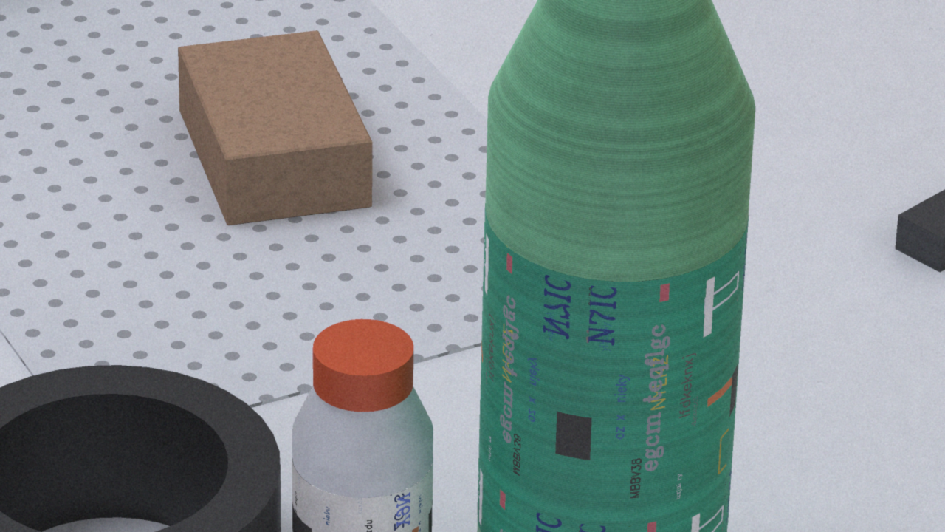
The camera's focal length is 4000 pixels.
camera-to-box at pixel (x=275, y=128) distance	142.2 cm
viewer distance to the bottle at pixel (x=362, y=436)	118.2 cm
the spot at pixel (x=596, y=215) depth	111.1 cm
farther one between the spot at pixel (x=190, y=55) and the spot at pixel (x=709, y=398)	the spot at pixel (x=190, y=55)
the spot at pixel (x=623, y=484) observed depth	116.0 cm
farther one between the spot at pixel (x=602, y=19) and the spot at pixel (x=103, y=33)	the spot at pixel (x=103, y=33)
